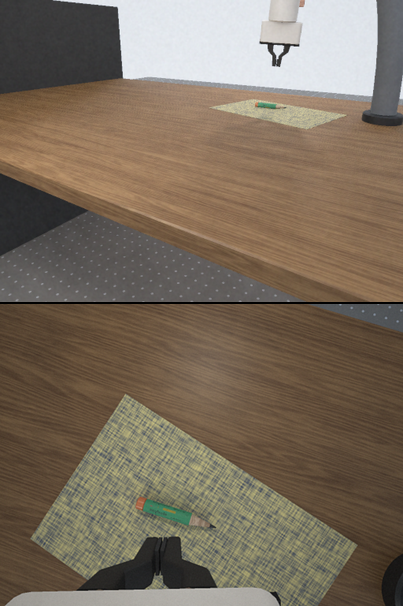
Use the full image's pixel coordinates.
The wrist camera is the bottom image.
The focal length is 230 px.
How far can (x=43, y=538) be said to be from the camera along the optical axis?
271 mm

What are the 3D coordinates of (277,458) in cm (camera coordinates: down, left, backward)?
(0.3, -8.7, -27.0)

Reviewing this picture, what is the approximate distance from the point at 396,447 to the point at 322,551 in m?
0.144

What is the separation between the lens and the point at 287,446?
0.887 ft

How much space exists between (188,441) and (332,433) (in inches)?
6.50

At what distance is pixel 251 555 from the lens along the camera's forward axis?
0.872ft

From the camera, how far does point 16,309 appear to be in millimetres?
282

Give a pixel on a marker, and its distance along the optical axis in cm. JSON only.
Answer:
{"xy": [170, 513], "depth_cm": 25.5}

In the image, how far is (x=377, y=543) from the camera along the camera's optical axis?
10.44 inches

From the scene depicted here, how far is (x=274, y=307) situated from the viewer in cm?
27.6

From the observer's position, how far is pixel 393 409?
270 millimetres

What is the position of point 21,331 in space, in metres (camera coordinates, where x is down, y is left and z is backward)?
(-0.153, 0.223, -0.281)

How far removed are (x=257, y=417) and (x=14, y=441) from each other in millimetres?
294

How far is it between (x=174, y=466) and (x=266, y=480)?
10.7 centimetres

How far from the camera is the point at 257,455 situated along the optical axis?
10.65 inches
